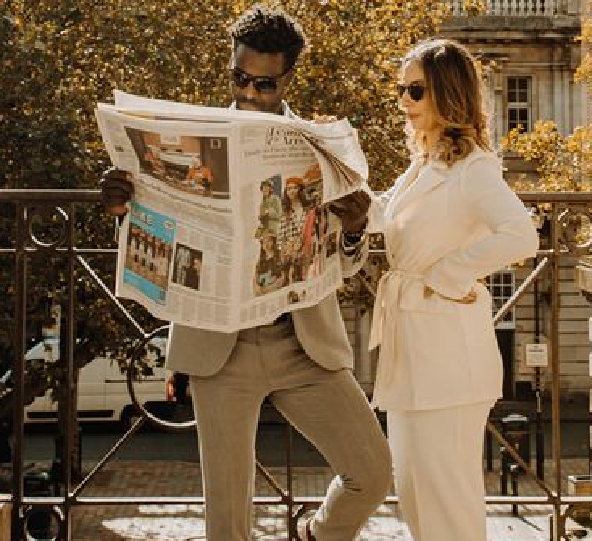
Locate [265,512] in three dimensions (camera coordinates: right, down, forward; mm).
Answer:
(-449, 3575, 17299)

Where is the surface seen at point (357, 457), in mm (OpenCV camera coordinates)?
(212, 644, 4014)

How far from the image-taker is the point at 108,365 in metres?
24.1

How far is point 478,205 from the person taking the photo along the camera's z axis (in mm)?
3799

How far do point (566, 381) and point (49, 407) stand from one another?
1667cm

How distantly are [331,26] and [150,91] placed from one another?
400 centimetres

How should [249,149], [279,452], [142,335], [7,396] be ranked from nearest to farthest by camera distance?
1. [249,149]
2. [142,335]
3. [7,396]
4. [279,452]

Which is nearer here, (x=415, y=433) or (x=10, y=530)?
(x=415, y=433)

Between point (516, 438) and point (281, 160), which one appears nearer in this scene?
point (281, 160)

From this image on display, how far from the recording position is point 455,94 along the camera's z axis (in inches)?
153

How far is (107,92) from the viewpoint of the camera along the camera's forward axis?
15.3 metres

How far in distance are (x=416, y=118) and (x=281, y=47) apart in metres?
0.52

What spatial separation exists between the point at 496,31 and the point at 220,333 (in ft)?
125

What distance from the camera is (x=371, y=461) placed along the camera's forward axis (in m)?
4.03

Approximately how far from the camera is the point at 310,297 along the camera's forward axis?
379 centimetres

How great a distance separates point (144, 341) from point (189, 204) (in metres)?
1.07

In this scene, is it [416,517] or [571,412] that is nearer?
[416,517]

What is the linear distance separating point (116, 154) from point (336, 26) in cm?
1473

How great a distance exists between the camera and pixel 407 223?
3.95m

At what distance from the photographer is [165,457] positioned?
2306 cm

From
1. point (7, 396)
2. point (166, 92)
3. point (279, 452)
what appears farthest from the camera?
point (279, 452)

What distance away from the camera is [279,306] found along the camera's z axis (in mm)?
3730

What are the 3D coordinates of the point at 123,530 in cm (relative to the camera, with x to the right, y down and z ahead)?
(-238, 359, 1625)
